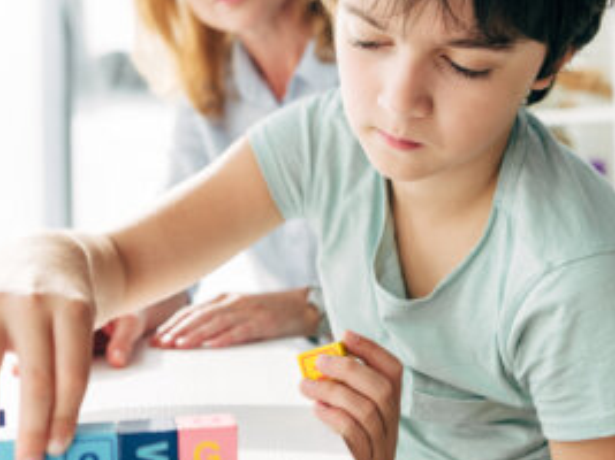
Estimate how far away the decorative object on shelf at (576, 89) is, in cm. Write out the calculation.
Edge pixels: (546, 102), (612, 93)
True size: about 18.2 cm
Apparent size = sqrt((612 - 546)^2 + (102 - 93)^2) = 67 px
Focal length: about 990 px
Distance = focal length * true size / apparent size = 990 * 18.2 / 67 = 268.9 cm
